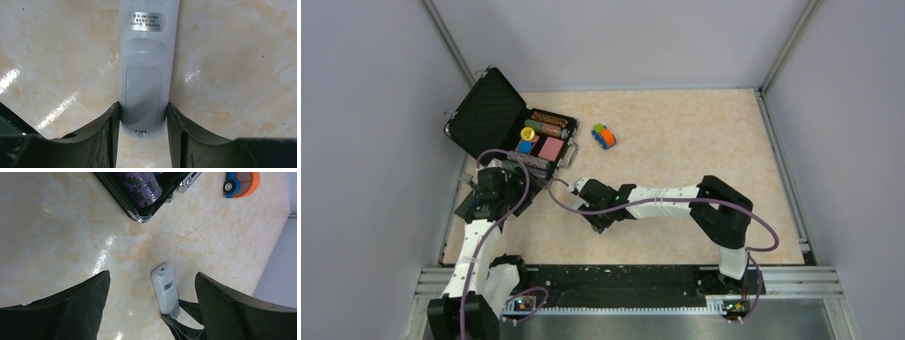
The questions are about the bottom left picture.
Is the surface at x=55, y=257 or is the remote near x=164, y=291 the farther one from the camera? Answer: the remote near x=164, y=291
Depth to the surface at x=99, y=265, please. Answer: ~21.4 cm
Which of these two is further from the camera: the surface at x=286, y=206, the surface at x=138, y=181? Answer: the surface at x=286, y=206
